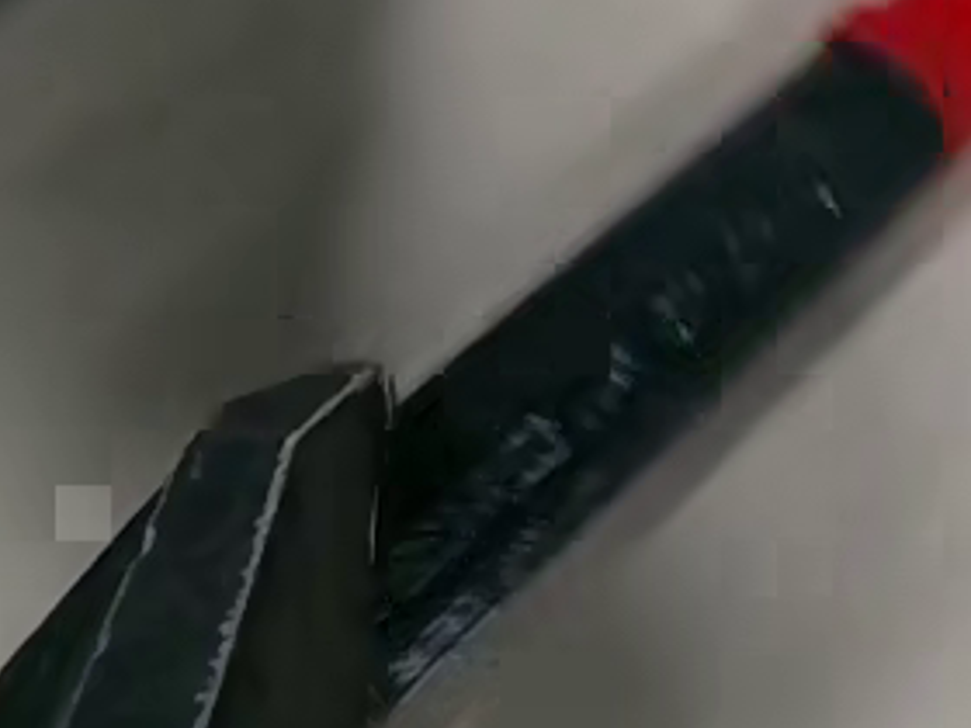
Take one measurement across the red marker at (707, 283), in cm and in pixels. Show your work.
Real size ≈ 1.6 cm
Edges: (635, 208), (763, 341)
Apparent size = √((763 − 635)² + (341 − 208)²) = 185 px
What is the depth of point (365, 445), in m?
0.10
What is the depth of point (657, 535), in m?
0.12
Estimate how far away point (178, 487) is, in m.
0.07
